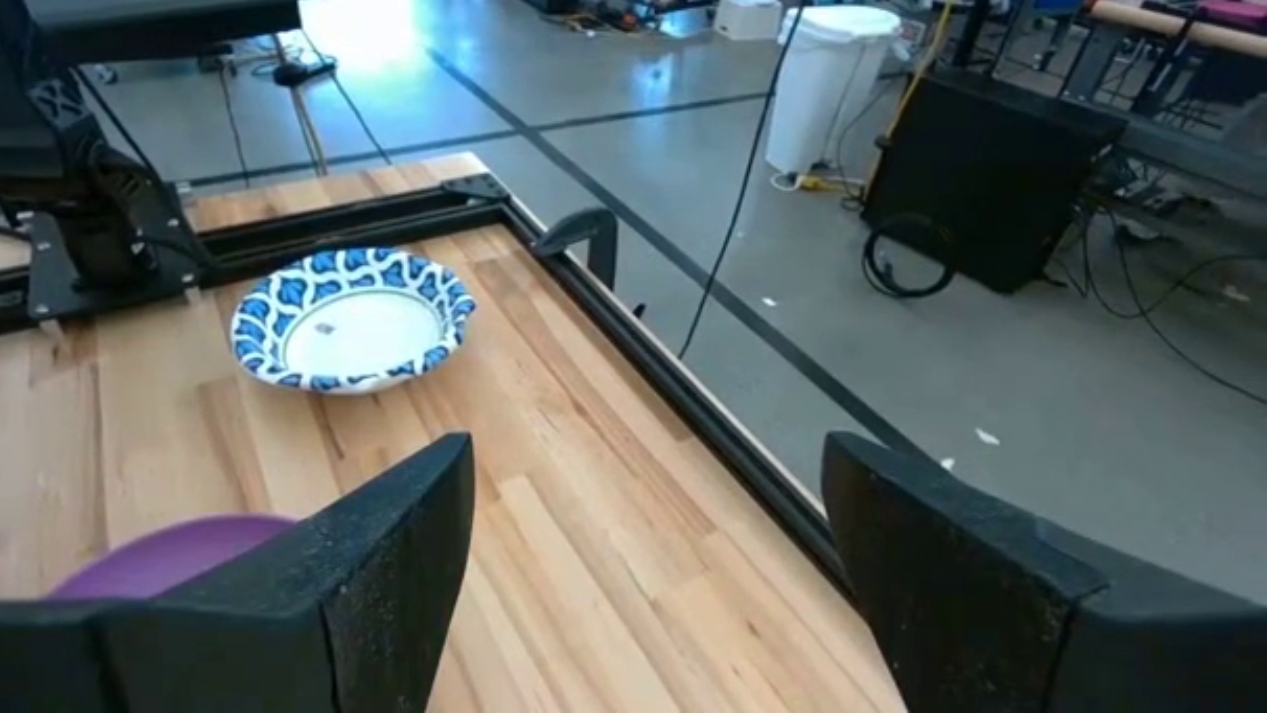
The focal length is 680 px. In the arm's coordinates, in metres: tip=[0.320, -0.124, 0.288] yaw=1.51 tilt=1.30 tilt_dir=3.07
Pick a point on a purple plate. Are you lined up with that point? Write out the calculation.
Purple plate: pixel (176, 553)
Spot straight below the gripper: below the image
Gap right in the image: about -0.241 m
Gap up in the image: about 0.166 m
Image right, in the arm's axes = (cos(yaw), sin(yaw)) = (cos(1.51), sin(1.51)) = (0.061, 0.998)
Image up, in the arm's axes = (-sin(yaw), cos(yaw)) = (-0.998, 0.061)
Move = gap right * image right + gap up * image up = -0.241 * (0.061, 0.998) + 0.166 * (-0.998, 0.061) = (-0.180, -0.230) m
New position = tip + move = (0.320, -0.124) + (-0.180, -0.230) = (0.140, -0.354) m
Distance to move = sqrt((-0.180)^2 + (-0.230)^2) = 0.292 m
Lined up (within 0.02 m)? 0.292 >= 0.02, so no
